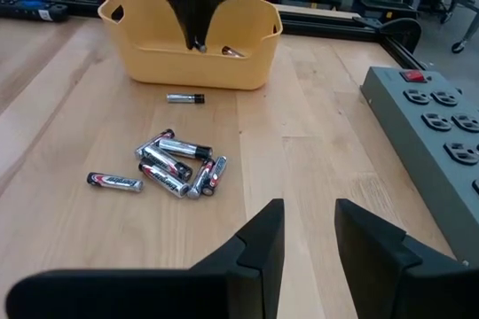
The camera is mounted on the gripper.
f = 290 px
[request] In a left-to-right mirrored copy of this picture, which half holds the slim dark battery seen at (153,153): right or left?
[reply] right
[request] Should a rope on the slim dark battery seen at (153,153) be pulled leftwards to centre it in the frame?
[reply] no
